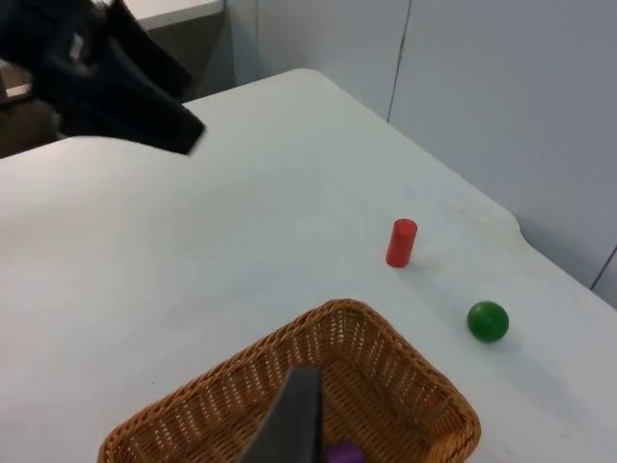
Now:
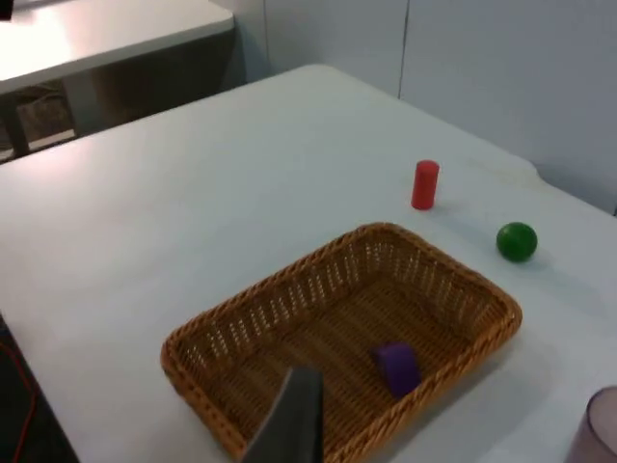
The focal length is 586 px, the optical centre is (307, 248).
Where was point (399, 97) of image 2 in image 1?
[388, 121]
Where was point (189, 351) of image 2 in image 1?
[130, 449]
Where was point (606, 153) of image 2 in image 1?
[593, 224]
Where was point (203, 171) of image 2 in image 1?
[172, 199]
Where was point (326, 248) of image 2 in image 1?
[287, 328]
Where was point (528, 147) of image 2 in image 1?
[514, 199]
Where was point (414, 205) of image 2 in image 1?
[388, 262]
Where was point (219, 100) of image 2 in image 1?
[197, 107]
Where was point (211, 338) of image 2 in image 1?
[155, 431]
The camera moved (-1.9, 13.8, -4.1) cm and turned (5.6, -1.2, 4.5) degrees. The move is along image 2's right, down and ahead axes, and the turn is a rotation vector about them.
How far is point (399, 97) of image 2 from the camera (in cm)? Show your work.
Match in image 1: (388, 121)
Lens distortion: small
Corrected for the turn = (388, 121) rotated by (-5.6, 1.2, -4.5) degrees = (391, 173)
Shift in y = 173 − 97 = 76 px
Pixels from centre = 173 − 248 = -75 px
Depth = (focal length × move down − pixels from centre × move ahead) / shift = (586 × 13.8 − (-75) × (-4.1)) / 76 = (8086.8 − 307.5) / 76 = 7779.3 / 76 = 102.4 cm
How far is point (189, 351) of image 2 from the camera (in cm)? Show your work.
Match in image 1: (130, 449)
Lens distortion: small
Corrected for the turn = (130, 449) rotated by (-5.6, 1.2, -4.5) degrees = (156, 527)
Shift in y = 527 − 351 = 176 px
Pixels from centre = 527 − 248 = 279 px
Depth = (focal length × move down − pixels from centre × move ahead) / shift = (586 × 13.8 − 279 × (-4.1)) / 176 = (8086.8 − (-1143.9)) / 176 = 9230.7 / 176 = 52.4 cm
